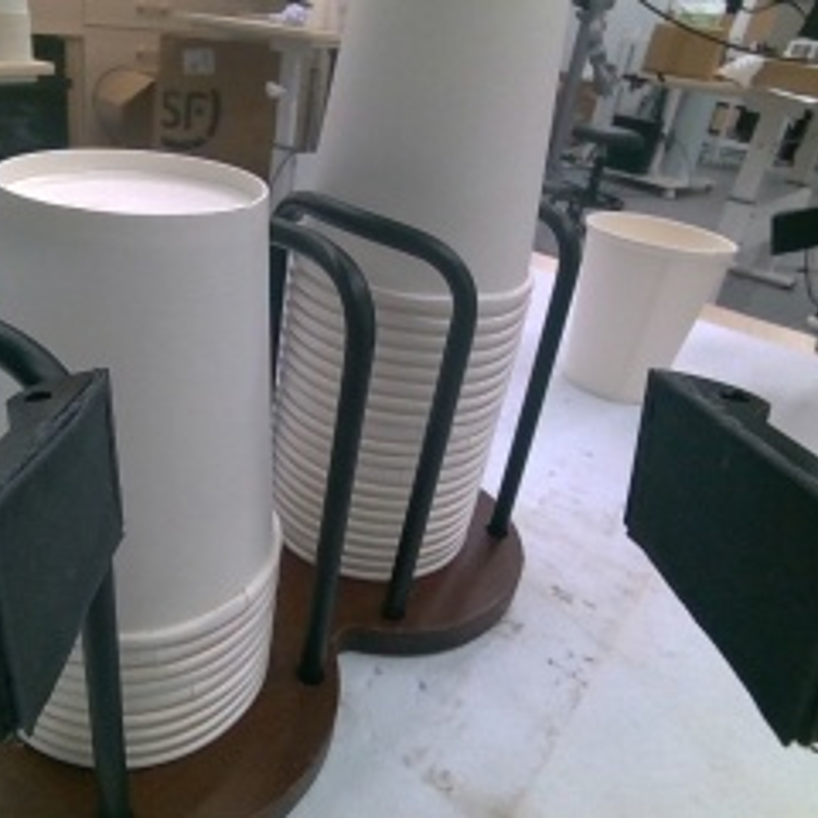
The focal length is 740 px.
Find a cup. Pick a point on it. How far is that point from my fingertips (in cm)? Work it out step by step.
Where the fingertips would meet: at (373, 457), depth: about 11.4 cm
Cup: at (652, 264), depth: about 38.0 cm
Ahead = object depth - fingertip depth = 38.0 - 11.4 = 26.6 cm
Right of the fingertips: about 16.7 cm
Down from the fingertips: about -8.2 cm
Distance = sqrt(ahead^2 + right^2 + down^2) = sqrt(26.6^2 + 16.7^2 + (-8.2)^2) = 32.5 cm
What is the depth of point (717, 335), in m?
0.531
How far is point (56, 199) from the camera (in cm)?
12.6
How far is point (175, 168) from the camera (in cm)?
15.7
